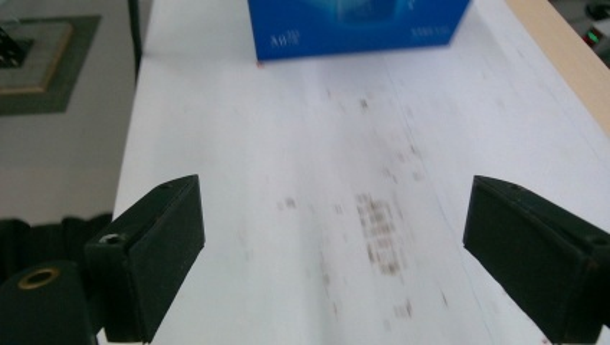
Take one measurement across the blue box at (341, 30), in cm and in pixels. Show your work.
True span: about 23.8 cm
Opposite edges: (253, 30), (455, 30)
Span in pixels = 455 - 253 = 202 px
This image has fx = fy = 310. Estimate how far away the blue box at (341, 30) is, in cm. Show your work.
Depth = focal length * true span / span in pixels = 310 * 23.8 / 202 = 36.5 cm
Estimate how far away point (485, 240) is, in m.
0.089
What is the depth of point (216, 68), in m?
0.378
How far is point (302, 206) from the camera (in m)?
0.287
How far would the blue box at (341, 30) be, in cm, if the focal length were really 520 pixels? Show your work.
Depth = focal length * true span / span in pixels = 520 * 23.8 / 202 = 61.3 cm
